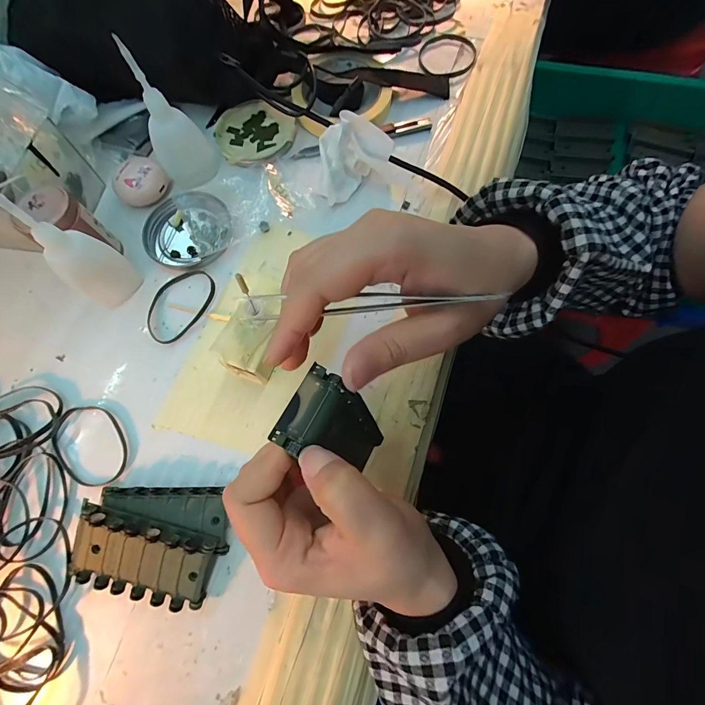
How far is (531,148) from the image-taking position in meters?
0.61

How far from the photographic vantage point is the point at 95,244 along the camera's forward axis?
0.27 m

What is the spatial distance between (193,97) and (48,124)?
0.449 ft

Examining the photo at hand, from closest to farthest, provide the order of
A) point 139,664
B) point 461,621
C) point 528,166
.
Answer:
point 461,621
point 139,664
point 528,166

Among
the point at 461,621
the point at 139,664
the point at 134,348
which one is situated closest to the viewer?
the point at 461,621

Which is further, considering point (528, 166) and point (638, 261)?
point (528, 166)

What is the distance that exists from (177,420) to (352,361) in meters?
0.19

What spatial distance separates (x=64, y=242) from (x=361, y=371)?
245 mm

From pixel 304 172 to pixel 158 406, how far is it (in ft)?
0.81

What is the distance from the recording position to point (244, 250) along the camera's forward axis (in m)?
0.30

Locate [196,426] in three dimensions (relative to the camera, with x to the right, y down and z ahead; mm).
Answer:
(-120, 57, 266)

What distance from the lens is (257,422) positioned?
0.26 metres

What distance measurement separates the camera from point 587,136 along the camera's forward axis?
0.61 m

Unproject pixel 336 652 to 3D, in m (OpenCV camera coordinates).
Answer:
(-0.010, 0.187, 0.218)

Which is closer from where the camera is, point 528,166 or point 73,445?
point 73,445

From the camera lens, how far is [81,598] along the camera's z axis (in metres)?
0.23

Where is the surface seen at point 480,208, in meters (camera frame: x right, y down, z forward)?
(0.081, -0.092, 0.227)

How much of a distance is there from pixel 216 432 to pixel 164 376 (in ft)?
0.22

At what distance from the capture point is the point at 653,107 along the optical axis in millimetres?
595

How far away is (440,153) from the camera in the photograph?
332 millimetres

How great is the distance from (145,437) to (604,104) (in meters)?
0.83

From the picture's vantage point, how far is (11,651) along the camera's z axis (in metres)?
0.22

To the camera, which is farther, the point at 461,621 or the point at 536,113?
the point at 536,113
